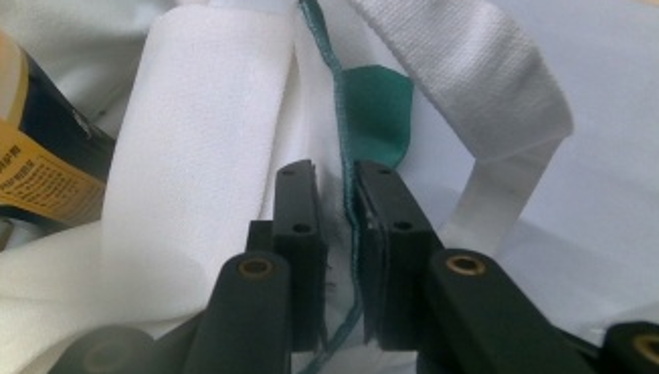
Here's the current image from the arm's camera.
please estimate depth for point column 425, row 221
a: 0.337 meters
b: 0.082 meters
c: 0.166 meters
b
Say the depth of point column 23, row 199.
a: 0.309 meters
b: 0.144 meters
b
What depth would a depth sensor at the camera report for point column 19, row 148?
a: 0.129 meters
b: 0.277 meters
a
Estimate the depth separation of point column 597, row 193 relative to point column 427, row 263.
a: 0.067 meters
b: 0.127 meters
b
